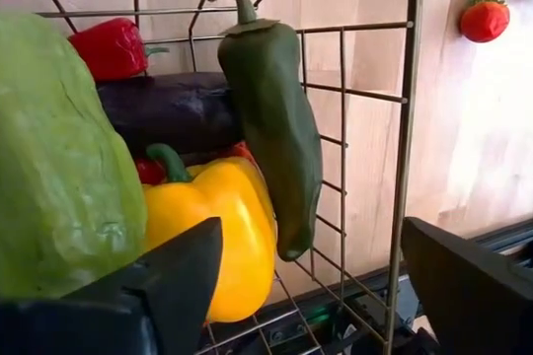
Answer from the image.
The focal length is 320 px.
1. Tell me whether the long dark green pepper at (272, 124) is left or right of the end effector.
left
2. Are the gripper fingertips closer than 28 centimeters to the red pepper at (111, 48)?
yes
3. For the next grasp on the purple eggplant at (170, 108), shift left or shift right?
left
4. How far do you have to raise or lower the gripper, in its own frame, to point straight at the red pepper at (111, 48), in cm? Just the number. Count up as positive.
6.0
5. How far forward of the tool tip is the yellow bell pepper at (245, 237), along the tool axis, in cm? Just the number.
2.8
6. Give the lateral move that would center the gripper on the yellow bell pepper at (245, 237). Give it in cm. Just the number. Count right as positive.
-2.9
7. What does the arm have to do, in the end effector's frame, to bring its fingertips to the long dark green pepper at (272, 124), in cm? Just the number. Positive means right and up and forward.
[-1.7, 2.7, 4.8]
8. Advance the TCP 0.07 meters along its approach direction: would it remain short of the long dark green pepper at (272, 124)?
no
